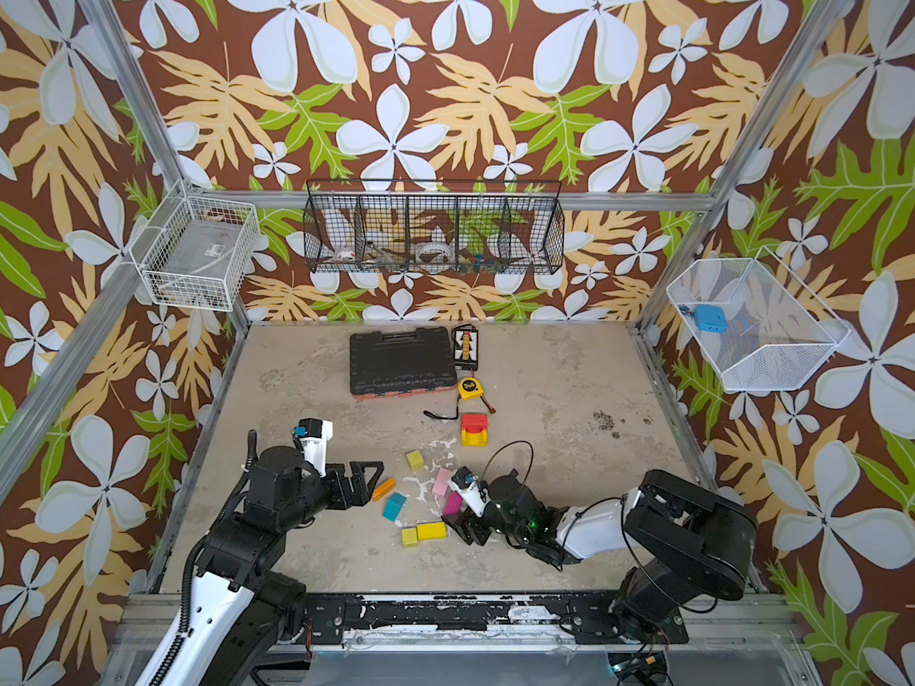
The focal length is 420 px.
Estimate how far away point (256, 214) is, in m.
0.942
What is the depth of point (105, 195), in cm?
71.9
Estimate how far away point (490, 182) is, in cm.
93.1
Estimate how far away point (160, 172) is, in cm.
88.0
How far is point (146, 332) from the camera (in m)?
0.838
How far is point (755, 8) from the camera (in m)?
0.704
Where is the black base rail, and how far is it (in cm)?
(372, 618), 76.2 cm
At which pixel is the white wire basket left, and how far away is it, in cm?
(195, 251), 87.3 cm
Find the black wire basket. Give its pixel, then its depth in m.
(359, 227), 0.988 m
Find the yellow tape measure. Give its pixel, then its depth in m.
(470, 387), 1.049 m
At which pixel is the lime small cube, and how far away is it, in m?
(410, 536), 0.835 m
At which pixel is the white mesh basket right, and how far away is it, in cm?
(778, 334), 78.8 cm
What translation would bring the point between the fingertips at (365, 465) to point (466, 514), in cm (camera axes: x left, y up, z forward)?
-18.4, -10.5, 4.8
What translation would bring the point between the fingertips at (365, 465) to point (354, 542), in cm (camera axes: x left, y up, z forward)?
3.7, -18.4, 11.0
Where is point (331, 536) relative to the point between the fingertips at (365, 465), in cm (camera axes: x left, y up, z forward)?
8.4, -17.3, 11.3
